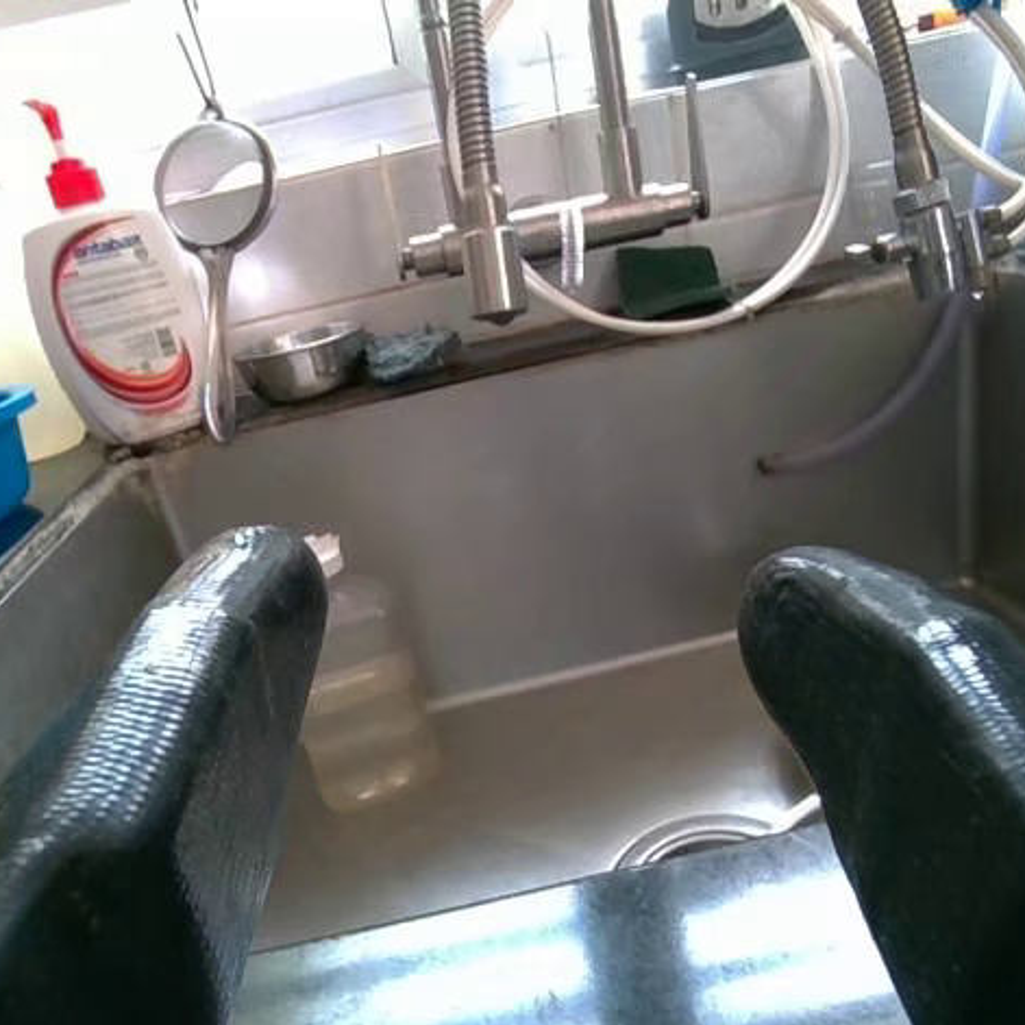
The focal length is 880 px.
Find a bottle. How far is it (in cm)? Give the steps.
Pixel: (114, 292)
Edge pixels: (51, 106), (161, 437)
Apparent span = √((161 − 51)² + (437 − 106)²) = 349 px
Actual span ≈ 19.0 cm
Depth = focal length × actual span ÷ apparent span = 880 × 19.0 ÷ 349 = 47.9 cm
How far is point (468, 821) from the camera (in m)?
0.503
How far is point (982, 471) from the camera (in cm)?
55.6
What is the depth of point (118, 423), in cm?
51.6
